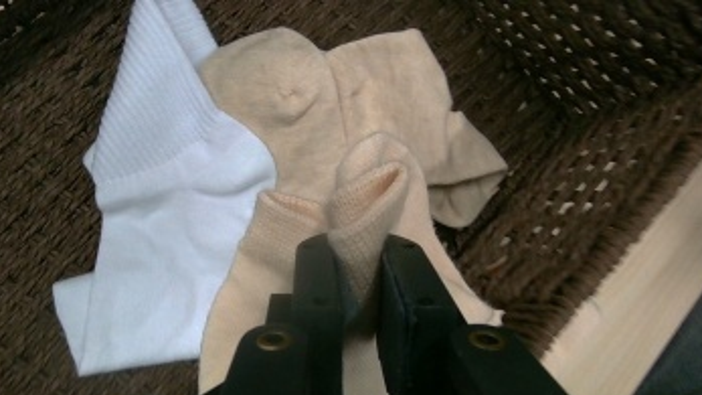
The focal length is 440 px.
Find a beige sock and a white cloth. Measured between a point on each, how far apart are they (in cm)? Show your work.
Beige sock: at (389, 75), depth ~ 23.3 cm
White cloth: at (181, 167), depth ~ 21.7 cm
Difference in the image plane ~ 11.8 cm
Depth difference = 23.3 - 21.7 = 1.6 cm
Distance = sqrt(difference in the image plane**2 + depth difference**2) = sqrt(11.8**2 + 1.6**2) = 11.9 cm
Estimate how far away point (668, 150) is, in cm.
17.7
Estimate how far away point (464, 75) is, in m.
0.271
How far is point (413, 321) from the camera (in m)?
0.071
